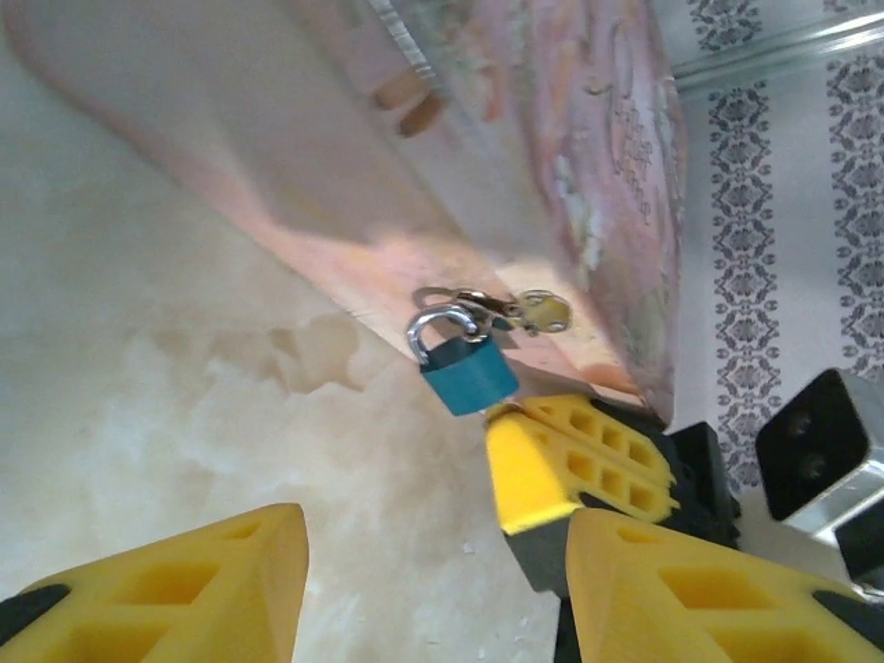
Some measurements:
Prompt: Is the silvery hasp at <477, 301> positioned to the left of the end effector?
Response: no

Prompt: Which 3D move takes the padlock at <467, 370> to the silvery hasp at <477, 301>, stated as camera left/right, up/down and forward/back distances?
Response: right 0.2cm, then up 2.0cm, then back 0.9cm

